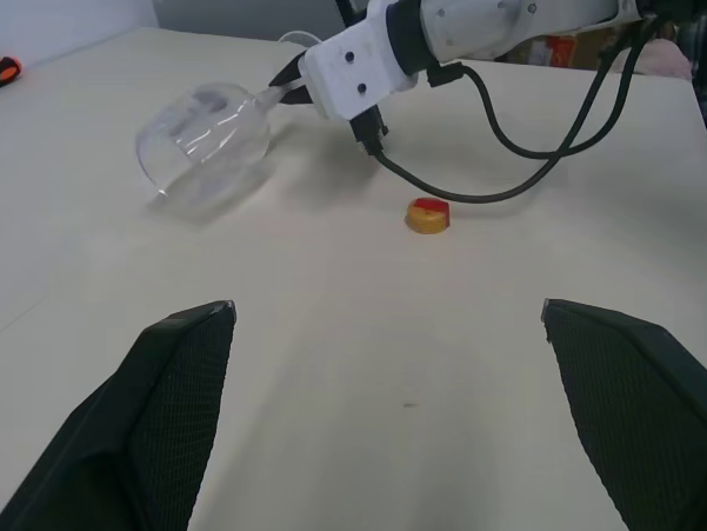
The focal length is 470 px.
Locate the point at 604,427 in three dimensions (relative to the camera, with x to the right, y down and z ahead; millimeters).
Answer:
(43, 28, 79)

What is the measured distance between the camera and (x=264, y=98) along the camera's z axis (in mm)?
350

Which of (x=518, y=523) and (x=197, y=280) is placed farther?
(x=197, y=280)

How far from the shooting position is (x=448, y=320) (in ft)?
0.848

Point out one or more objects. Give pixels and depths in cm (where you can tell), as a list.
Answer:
- small yellow-and-red cap (428, 214): 31.5 cm
- wine glass (205, 141)

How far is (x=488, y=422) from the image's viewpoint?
21.0cm

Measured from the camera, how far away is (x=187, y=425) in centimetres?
7.4

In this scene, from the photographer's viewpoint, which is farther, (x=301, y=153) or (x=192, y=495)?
(x=301, y=153)

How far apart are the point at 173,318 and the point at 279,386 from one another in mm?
150

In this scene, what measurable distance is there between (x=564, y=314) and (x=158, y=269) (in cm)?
26.5

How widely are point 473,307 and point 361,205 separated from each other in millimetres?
124

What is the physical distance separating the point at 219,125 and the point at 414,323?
20.2cm

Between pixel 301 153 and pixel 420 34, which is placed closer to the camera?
pixel 420 34

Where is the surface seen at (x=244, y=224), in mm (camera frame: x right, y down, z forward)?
(-78, -30, 335)

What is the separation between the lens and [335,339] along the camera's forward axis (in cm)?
25.0

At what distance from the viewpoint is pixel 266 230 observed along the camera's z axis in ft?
1.082

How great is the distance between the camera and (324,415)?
216mm

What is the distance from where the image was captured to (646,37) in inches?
10.11
